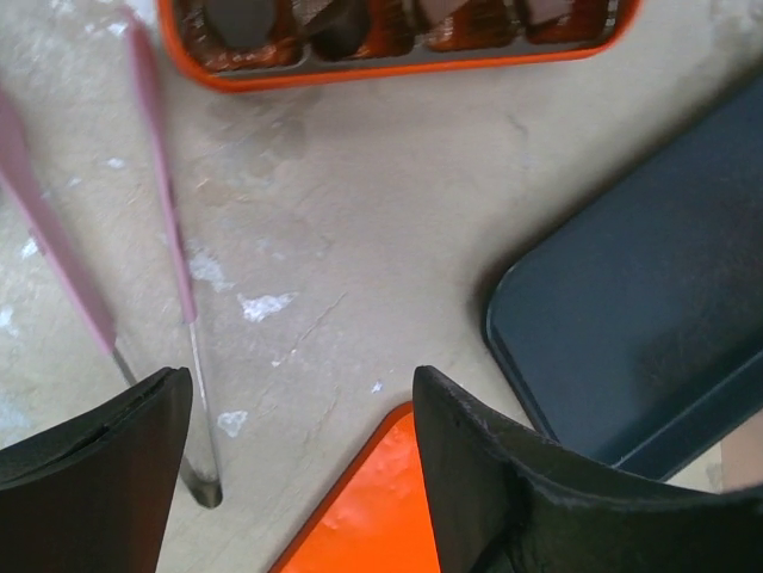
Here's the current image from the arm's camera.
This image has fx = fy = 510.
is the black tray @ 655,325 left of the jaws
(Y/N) N
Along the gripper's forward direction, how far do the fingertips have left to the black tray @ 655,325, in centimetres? Still 13.5 centimetres.
